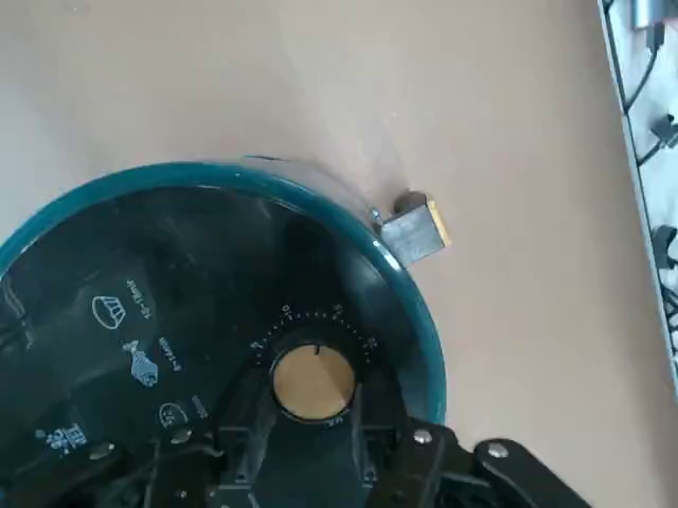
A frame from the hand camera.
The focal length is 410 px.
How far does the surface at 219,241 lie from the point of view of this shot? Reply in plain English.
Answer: The distance between the lens and the surface at 219,241 is 16.4 cm.
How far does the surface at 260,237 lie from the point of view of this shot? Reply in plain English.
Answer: The distance between the lens and the surface at 260,237 is 16.4 cm.
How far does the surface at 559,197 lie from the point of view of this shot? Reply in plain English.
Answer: The distance between the lens and the surface at 559,197 is 42.3 cm.
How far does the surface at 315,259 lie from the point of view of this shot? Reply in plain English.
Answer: The distance between the lens and the surface at 315,259 is 16.6 cm.
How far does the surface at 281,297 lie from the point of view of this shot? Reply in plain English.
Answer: The distance between the lens and the surface at 281,297 is 16.8 cm.
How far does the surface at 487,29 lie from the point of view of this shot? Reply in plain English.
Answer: The distance between the lens and the surface at 487,29 is 38.8 cm.
